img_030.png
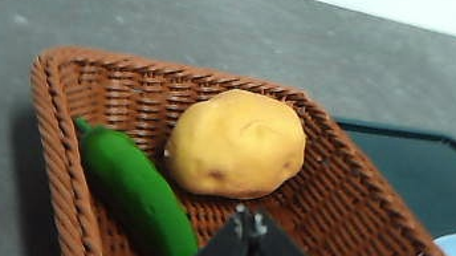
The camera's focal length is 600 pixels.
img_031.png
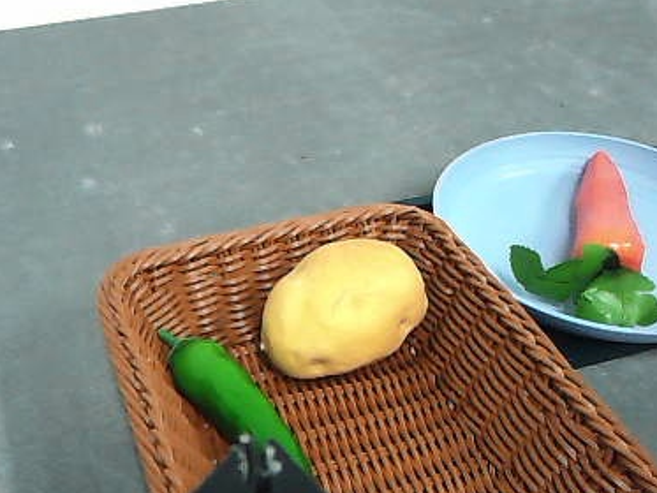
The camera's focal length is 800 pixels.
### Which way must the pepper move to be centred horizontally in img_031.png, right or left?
right

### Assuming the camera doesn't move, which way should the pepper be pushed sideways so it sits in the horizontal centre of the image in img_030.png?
right

